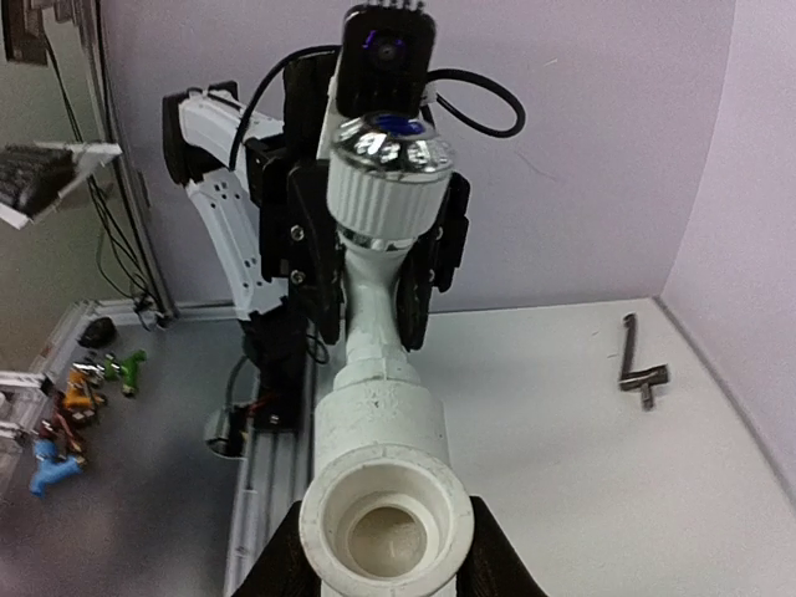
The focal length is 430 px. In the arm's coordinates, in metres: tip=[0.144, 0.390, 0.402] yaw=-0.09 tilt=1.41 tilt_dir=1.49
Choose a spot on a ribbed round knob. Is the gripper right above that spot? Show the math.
Ribbed round knob: at (391, 168)
Going straight down, the gripper lands at: (398, 513)
Error right in the image ≈ 0.001 m
Error up in the image ≈ 0.067 m
Image right, in the arm's axes = (cos(yaw), sin(yaw)) = (cos(-0.09), sin(-0.09)) = (0.996, -0.090)
Image up, in the arm's axes = (-sin(yaw), cos(yaw)) = (0.090, 0.996)
Move = error right * image right + error up * image up = 0.001 * (0.996, -0.090) + 0.067 * (0.090, 0.996) = (0.007, 0.067) m
Target = tip + move = (0.144, 0.390) + (0.007, 0.067) = (0.151, 0.457) m
Length of the move = sqrt(0.007^2 + 0.067^2) = 0.067 m
Lined up (within 0.02 m)? 0.067 >= 0.02, so no
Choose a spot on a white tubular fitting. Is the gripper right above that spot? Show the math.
White tubular fitting: at (386, 525)
Going straight down, the gripper lands at: (398, 513)
Error right in the image ≈ -0.002 m
Error up in the image ≈ -0.008 m
Image right, in the arm's axes = (cos(yaw), sin(yaw)) = (cos(-0.09), sin(-0.09)) = (0.996, -0.090)
Image up, in the arm's axes = (-sin(yaw), cos(yaw)) = (0.090, 0.996)
Move = error right * image right + error up * image up = -0.002 * (0.996, -0.090) + (-0.008) * (0.090, 0.996) = (-0.003, -0.008) m
Target = tip + move = (0.144, 0.390) + (-0.003, -0.008) = (0.141, 0.382) m
Length of the move = sqrt((-0.003)^2 + (-0.008)^2) = 0.009 m
Lined up (within 0.02 m)? 0.009 < 0.02, so yes
